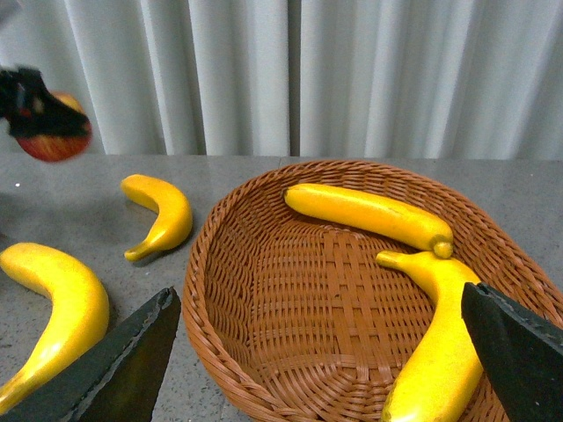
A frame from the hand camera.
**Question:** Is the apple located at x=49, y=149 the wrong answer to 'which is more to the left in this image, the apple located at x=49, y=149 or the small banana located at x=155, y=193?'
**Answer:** no

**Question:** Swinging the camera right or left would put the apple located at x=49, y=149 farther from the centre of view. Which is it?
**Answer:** right

